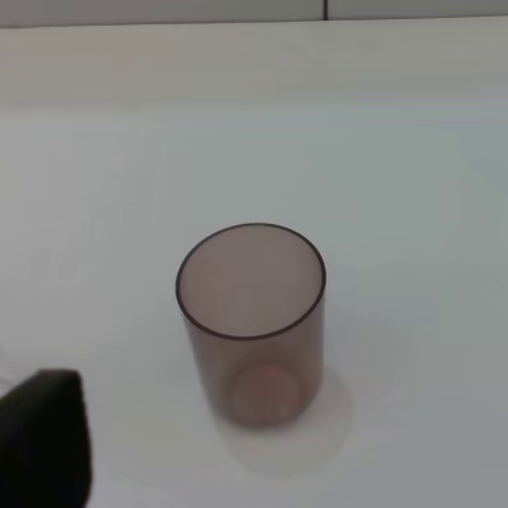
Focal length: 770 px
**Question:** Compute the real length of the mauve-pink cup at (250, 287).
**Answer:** 0.11 meters

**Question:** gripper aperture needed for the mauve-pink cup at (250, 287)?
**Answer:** 0.06 meters

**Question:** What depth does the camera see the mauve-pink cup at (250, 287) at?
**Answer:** 0.40 meters

